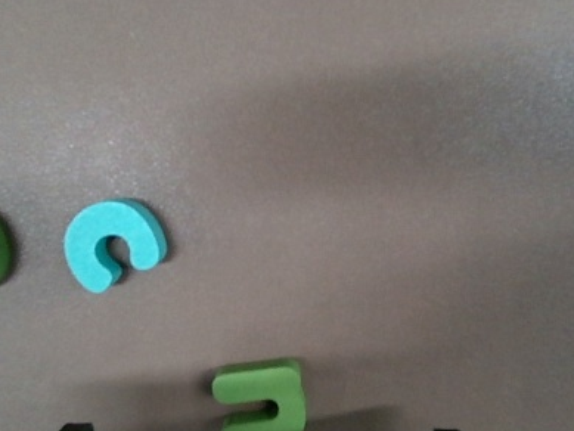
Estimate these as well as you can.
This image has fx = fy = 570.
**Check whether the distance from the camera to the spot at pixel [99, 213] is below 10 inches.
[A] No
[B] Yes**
B

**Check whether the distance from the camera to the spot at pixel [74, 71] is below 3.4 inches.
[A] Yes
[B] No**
B

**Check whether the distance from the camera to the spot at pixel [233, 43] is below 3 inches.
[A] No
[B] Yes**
A

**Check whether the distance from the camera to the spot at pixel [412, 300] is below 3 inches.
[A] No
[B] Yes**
A

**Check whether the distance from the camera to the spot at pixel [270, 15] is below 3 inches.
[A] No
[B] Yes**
A

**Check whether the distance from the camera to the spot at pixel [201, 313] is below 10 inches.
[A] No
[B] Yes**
B

